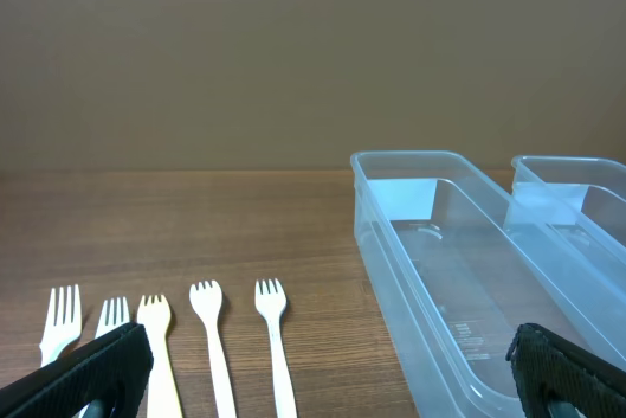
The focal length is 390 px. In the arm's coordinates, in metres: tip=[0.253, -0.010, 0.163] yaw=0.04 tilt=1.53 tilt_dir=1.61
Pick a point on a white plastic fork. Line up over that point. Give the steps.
White plastic fork: pixel (64, 322)
Going straight down, the gripper lands: below the image
Offset right in the image ≈ -0.223 m
Offset up in the image ≈ 0.171 m
Image right, in the arm's axes = (cos(yaw), sin(yaw)) = (cos(0.04), sin(0.04)) = (0.999, 0.040)
Image up, in the arm's axes = (-sin(yaw), cos(yaw)) = (-0.040, 0.999)
Move = offset right × image right + offset up × image up = -0.223 × (0.999, 0.040) + 0.171 × (-0.040, 0.999) = (-0.230, 0.162) m
New position = tip + move = (0.253, -0.010) + (-0.230, 0.162) = (0.023, 0.152) m
Distance to move = √((-0.230)² + 0.162²) = 0.281 m
Lined up before the move (within 0.02 m)? 0.281 ≥ 0.02, so no
